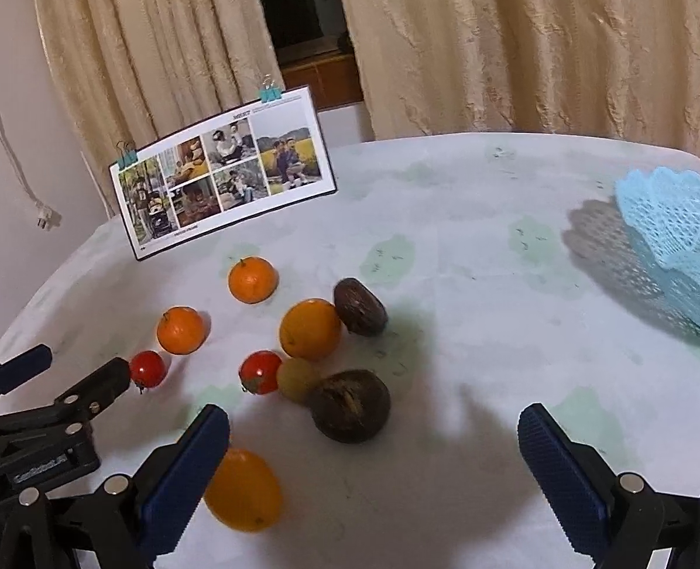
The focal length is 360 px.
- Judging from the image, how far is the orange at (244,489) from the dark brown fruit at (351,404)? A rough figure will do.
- 0.06 metres
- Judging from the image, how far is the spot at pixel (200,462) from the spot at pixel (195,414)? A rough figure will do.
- 0.14 metres
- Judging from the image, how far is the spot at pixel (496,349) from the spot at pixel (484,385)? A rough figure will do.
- 0.03 metres
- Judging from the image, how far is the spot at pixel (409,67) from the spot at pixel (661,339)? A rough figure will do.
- 0.66 metres
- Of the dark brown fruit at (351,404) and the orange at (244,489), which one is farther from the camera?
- The dark brown fruit
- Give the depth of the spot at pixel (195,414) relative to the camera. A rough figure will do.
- 0.21 metres
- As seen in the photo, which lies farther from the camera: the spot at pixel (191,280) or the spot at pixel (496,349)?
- The spot at pixel (191,280)
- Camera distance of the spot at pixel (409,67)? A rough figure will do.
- 0.62 metres
